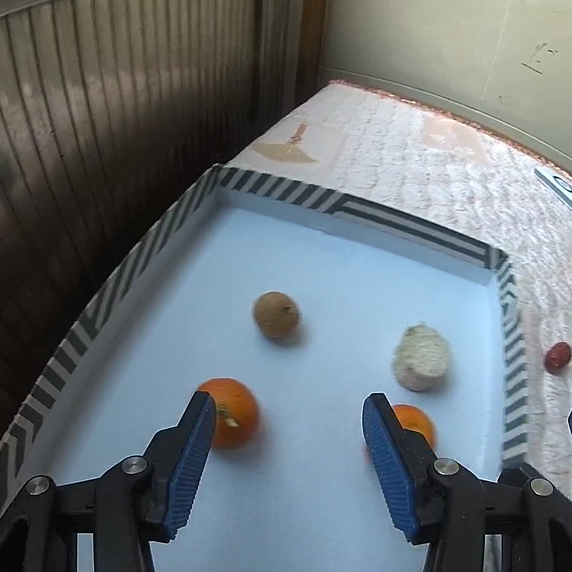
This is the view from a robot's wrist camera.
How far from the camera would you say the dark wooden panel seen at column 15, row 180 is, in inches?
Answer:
7.4 inches.
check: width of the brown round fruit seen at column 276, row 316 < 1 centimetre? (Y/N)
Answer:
N
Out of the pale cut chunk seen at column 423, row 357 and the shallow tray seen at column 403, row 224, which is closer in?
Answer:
The pale cut chunk, by the look of it.
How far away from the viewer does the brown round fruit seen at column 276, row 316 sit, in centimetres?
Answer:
Looks like 17.5 centimetres.
